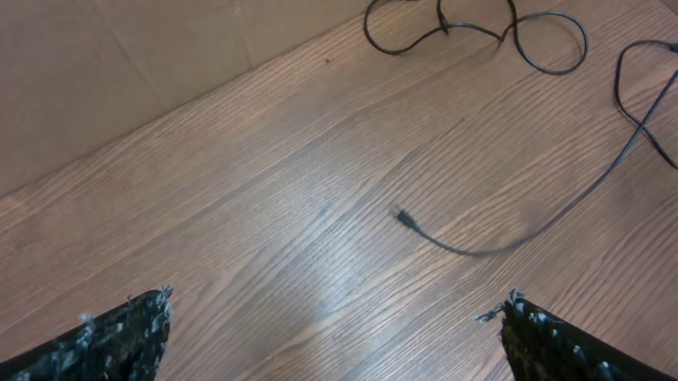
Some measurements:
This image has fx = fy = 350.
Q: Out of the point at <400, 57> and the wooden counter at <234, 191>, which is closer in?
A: The wooden counter at <234, 191>.
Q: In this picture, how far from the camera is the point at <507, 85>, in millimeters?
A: About 578 mm.
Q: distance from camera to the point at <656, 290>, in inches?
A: About 19.1 in.
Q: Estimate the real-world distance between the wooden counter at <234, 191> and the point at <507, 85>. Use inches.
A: About 18.8 in.
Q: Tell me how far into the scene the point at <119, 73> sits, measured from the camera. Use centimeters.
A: About 42.4 cm.
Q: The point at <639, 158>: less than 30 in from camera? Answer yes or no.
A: Yes.
